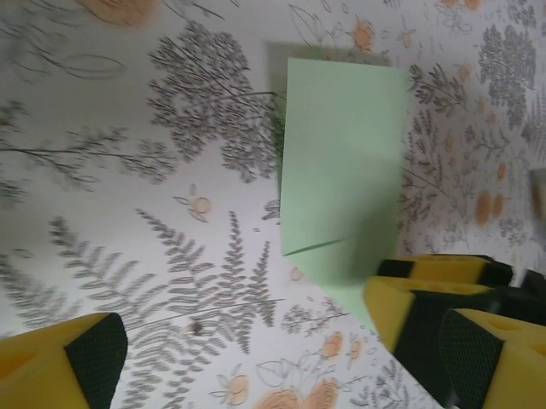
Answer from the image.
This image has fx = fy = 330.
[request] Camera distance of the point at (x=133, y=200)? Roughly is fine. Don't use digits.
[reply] one hundred thirty-four millimetres
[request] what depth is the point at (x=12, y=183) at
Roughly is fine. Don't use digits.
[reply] one hundred nine millimetres
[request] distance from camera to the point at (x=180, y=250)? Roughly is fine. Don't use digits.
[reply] one hundred forty-eight millimetres
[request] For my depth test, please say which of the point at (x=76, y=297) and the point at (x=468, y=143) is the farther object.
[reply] the point at (x=468, y=143)
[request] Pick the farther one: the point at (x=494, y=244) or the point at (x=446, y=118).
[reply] the point at (x=494, y=244)
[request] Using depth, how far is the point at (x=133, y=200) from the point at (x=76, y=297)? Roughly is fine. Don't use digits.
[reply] forty-two millimetres
